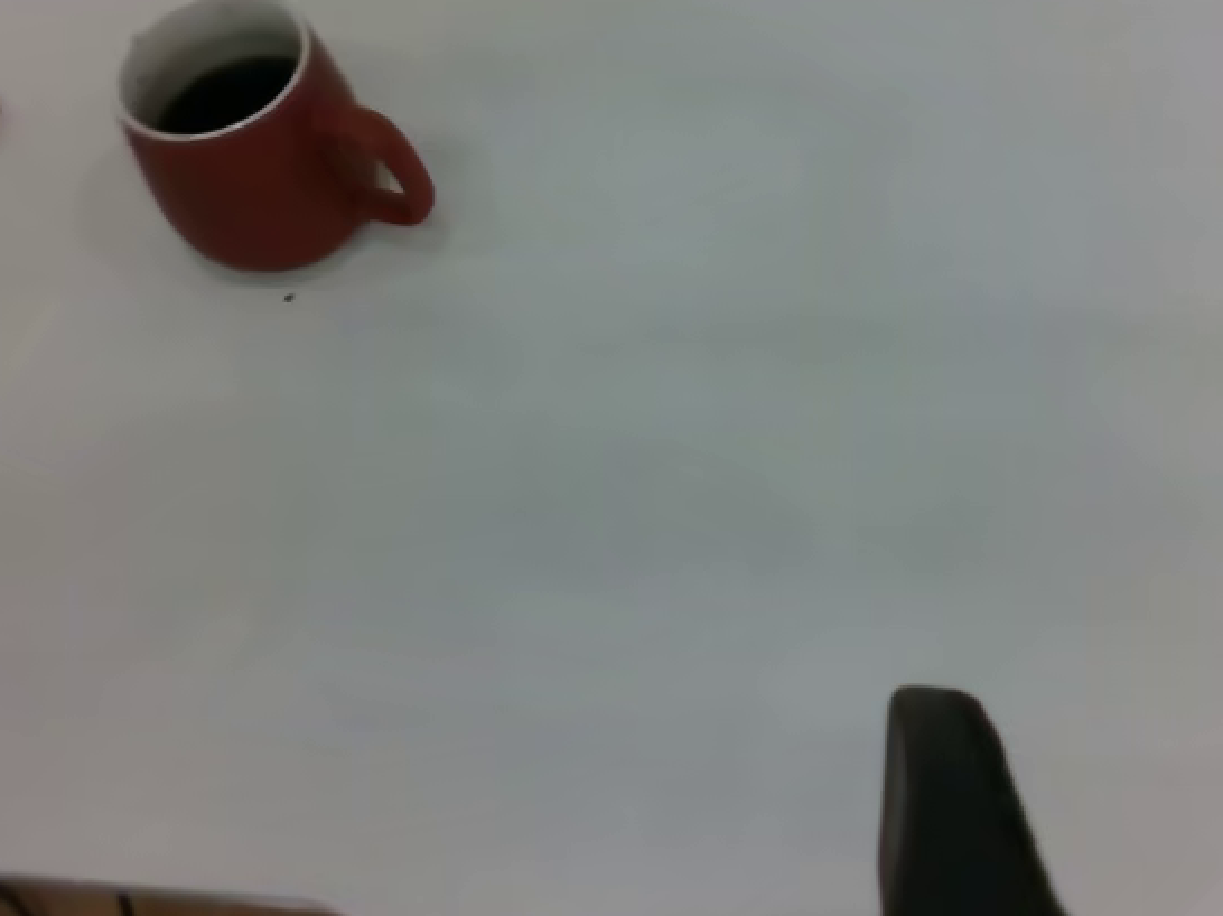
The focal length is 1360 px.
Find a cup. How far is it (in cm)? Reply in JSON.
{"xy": [254, 162], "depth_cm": 53.6}
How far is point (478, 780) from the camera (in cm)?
47.7
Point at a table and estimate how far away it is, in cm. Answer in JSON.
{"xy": [836, 377], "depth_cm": 54.7}
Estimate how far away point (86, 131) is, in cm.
64.4
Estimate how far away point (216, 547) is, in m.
0.53
